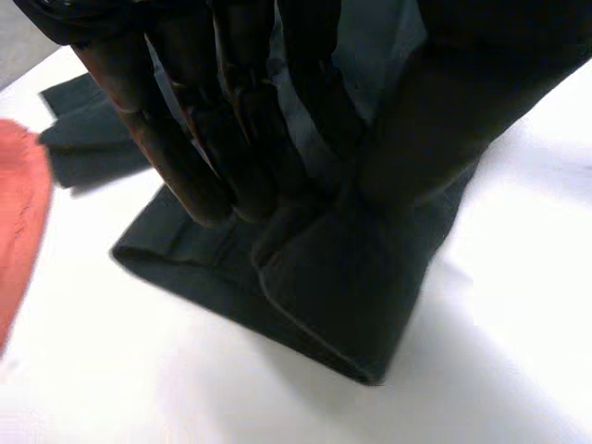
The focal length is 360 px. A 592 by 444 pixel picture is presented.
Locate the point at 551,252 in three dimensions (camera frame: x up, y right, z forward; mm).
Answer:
(-13, 118, 167)

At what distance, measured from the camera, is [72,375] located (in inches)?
7.84

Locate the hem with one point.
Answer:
(351, 288)

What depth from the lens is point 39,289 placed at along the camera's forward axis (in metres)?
0.24

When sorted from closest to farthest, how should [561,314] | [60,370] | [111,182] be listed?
[561,314], [60,370], [111,182]

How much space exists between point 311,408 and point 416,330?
0.06 meters

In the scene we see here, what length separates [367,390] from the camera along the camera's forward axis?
0.15m

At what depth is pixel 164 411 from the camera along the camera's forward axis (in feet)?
0.57

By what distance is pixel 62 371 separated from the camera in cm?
20.2

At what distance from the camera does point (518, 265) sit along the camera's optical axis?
0.548 ft

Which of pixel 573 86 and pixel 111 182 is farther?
pixel 111 182

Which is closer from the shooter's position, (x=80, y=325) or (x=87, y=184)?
(x=80, y=325)

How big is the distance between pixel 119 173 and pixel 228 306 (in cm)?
17.3

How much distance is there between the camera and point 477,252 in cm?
17.4

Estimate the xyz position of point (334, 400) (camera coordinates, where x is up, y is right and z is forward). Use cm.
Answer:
(-7.7, 1.6, 15.7)

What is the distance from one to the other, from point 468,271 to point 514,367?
0.04 meters

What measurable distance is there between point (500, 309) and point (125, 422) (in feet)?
0.60

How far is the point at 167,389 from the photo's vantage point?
0.18 metres
